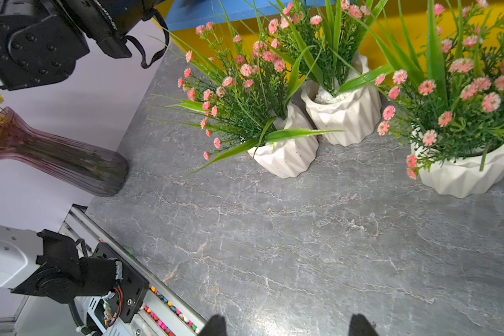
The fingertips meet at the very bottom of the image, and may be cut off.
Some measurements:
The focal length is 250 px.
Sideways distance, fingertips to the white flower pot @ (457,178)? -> right by 15.5 cm
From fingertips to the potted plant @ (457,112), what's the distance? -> about 17.7 cm
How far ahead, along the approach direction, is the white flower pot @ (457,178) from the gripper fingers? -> about 14.8 cm
